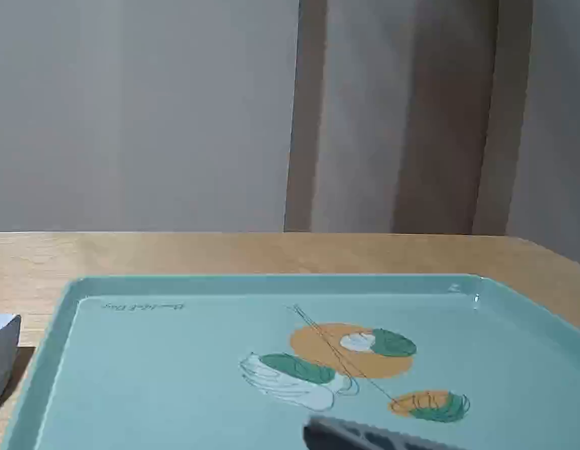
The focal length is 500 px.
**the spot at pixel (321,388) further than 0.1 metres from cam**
Yes.

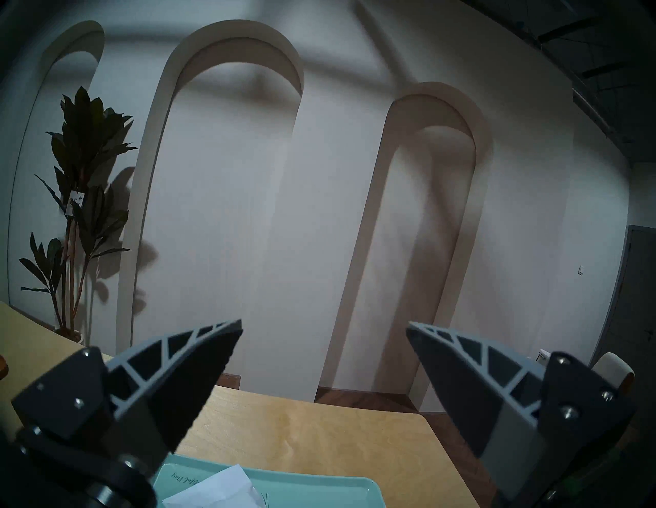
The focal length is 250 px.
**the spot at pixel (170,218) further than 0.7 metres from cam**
Yes.

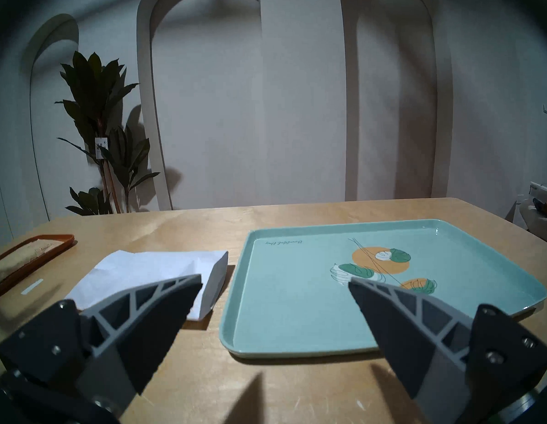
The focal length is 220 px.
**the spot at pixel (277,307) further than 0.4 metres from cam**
No.

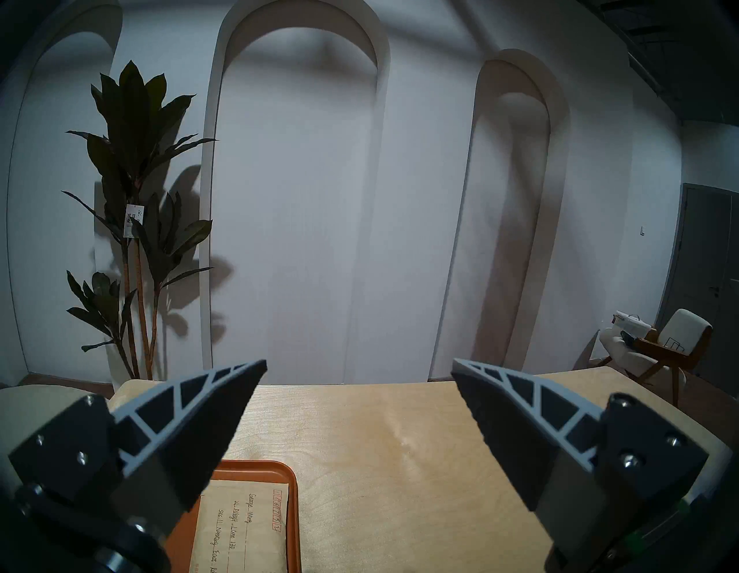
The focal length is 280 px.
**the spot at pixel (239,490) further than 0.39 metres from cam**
No.

